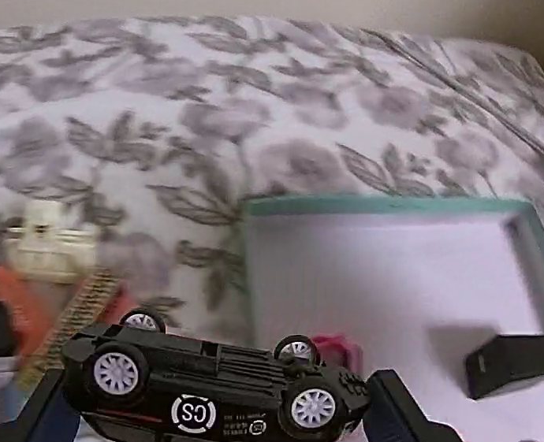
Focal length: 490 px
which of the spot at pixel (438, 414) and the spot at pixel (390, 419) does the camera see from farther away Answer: The spot at pixel (438, 414)
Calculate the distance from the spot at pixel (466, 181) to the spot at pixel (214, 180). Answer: 0.211 m
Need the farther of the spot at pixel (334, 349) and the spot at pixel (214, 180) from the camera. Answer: The spot at pixel (214, 180)
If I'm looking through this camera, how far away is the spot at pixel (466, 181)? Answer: 0.388 m
